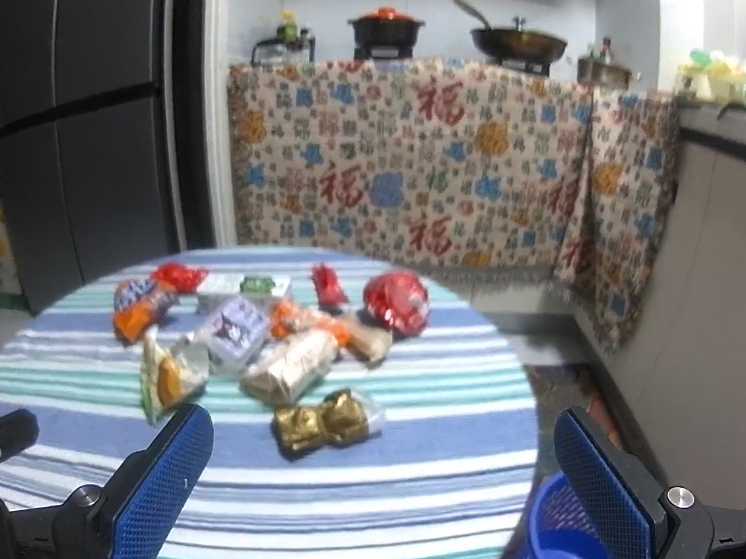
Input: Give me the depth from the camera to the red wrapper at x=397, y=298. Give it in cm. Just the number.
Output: 47.8
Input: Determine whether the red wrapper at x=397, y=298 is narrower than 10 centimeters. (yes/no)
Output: Yes
